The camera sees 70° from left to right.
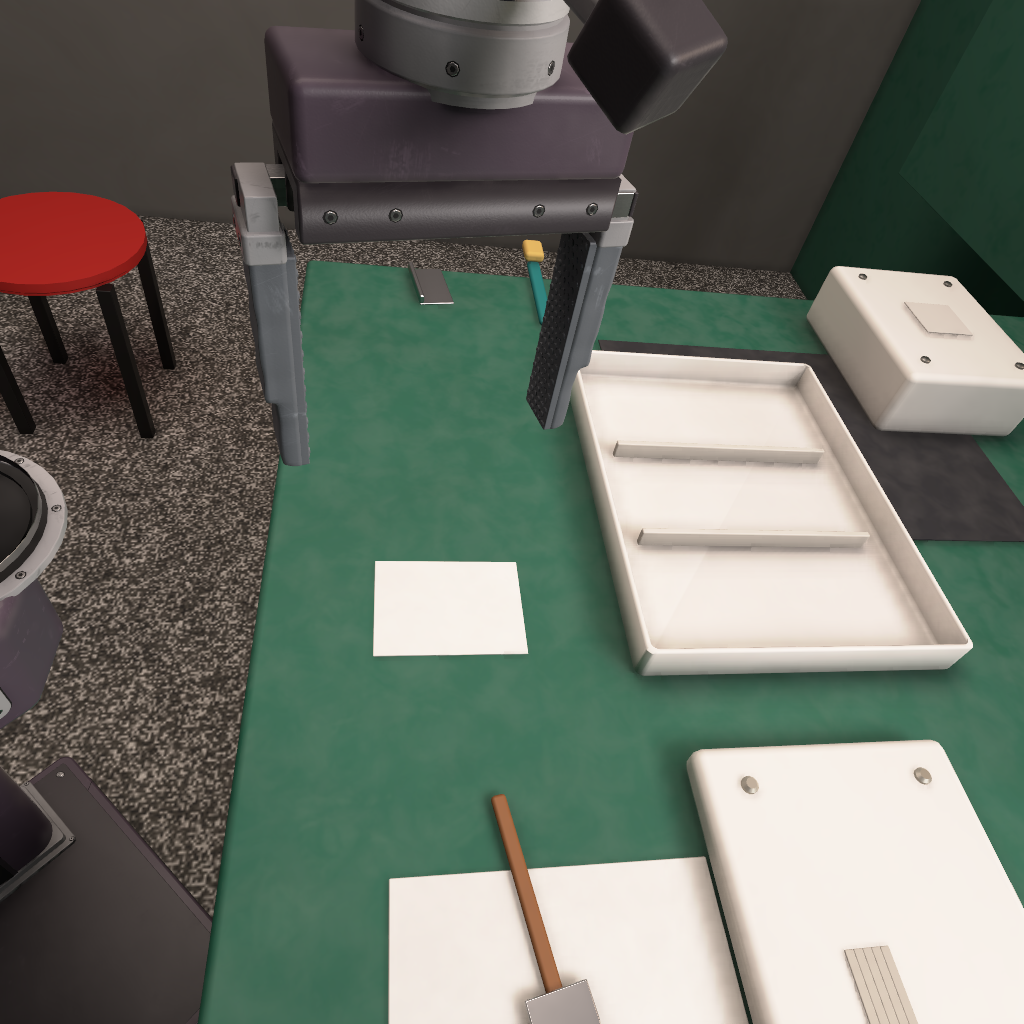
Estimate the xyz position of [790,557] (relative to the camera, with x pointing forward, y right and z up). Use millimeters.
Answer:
(906, 345, -56)

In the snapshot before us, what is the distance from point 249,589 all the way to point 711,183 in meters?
2.162

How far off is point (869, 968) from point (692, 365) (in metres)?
0.775

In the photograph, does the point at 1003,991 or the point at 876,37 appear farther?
the point at 876,37

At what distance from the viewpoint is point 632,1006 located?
57.0 centimetres

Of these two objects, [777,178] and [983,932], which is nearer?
[983,932]

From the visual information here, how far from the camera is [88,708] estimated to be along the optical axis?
1.397m

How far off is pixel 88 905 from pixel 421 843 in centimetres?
65.4

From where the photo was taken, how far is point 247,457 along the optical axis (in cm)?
187.8

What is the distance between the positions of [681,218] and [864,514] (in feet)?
6.902

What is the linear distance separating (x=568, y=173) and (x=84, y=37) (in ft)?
8.532

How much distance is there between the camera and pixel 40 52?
2146mm

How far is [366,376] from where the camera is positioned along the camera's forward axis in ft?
3.348

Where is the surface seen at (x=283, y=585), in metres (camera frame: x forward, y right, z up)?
(0.777, -0.243, -0.078)

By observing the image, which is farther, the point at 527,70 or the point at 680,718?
the point at 680,718

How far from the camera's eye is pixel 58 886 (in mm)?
992

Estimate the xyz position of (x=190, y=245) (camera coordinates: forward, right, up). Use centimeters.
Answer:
(246.6, -108.5, 89.9)

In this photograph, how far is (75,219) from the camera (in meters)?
1.656

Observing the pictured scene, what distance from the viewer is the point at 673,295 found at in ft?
4.232

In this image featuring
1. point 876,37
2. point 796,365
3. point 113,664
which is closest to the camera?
point 796,365

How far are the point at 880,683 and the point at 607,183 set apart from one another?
29.02 inches

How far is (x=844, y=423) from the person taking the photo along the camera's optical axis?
1109 millimetres

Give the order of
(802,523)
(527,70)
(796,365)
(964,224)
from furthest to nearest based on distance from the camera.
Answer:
(964,224) > (796,365) > (802,523) > (527,70)
